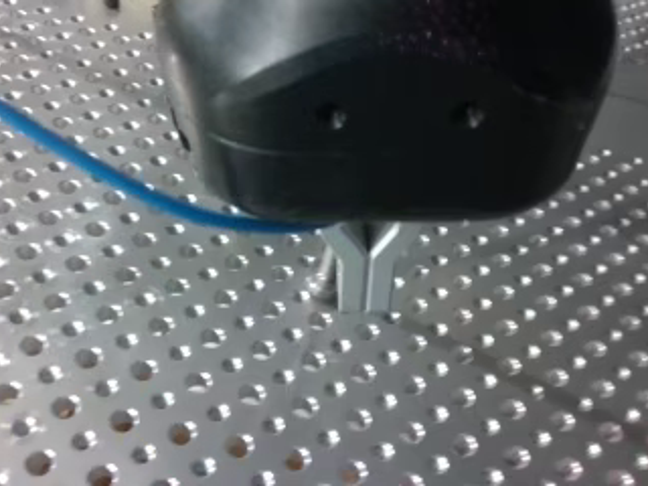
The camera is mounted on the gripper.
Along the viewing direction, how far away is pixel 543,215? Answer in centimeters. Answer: 31.8 centimeters
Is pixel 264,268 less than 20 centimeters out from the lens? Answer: No
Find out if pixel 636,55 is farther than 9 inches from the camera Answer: Yes
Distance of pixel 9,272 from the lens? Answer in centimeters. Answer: 23.6 centimeters
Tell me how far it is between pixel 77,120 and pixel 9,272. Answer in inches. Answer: 3.8 inches
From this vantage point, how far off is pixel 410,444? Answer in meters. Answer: 0.218 meters
